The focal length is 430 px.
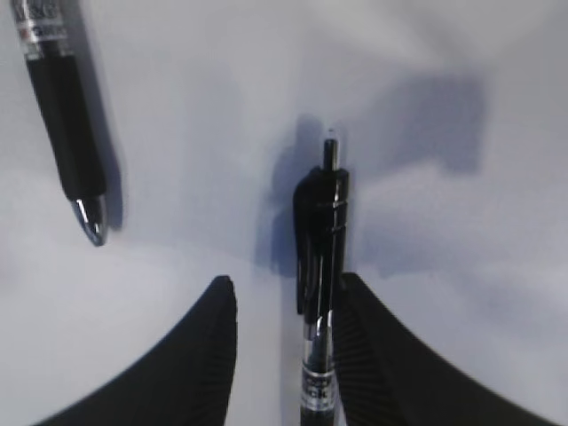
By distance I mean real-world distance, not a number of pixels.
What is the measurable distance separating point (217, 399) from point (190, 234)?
0.192ft

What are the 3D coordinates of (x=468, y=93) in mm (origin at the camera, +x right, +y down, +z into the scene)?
(51, -29, 123)

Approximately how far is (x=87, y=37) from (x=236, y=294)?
0.292 ft

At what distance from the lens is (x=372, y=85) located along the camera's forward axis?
0.123 meters

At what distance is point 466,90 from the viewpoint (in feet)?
0.402

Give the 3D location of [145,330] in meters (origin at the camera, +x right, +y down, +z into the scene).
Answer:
(-0.048, 0.047, 0.152)

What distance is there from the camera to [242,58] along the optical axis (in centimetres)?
12.1

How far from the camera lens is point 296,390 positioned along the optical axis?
0.520ft

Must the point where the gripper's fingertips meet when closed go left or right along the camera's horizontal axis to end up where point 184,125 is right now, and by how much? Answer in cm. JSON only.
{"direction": "left", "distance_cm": 2.9}

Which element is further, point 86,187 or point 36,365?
point 36,365

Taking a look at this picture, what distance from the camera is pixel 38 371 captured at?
0.159 m

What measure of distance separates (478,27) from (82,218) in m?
0.123

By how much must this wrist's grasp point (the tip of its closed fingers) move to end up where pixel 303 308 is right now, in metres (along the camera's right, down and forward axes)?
(0.007, 0.010, 0.017)

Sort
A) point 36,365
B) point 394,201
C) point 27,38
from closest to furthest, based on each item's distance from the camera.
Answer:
point 27,38 → point 394,201 → point 36,365

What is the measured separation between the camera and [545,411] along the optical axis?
16.1 centimetres

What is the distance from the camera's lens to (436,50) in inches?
4.69

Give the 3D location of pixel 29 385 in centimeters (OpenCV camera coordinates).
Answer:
(-9.4, 7.0, 16.1)

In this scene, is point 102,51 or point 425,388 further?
point 102,51

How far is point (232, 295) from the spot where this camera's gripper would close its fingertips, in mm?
20

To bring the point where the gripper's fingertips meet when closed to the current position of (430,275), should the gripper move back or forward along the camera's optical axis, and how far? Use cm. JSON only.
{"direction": "forward", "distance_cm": 2.1}

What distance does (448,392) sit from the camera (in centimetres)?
6.7

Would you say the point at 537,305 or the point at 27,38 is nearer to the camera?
the point at 27,38

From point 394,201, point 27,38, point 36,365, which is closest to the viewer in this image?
point 27,38

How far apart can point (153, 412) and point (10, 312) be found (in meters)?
0.118

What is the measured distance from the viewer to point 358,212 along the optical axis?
136 millimetres

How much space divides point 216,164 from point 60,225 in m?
0.055

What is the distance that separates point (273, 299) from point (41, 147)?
0.086 m
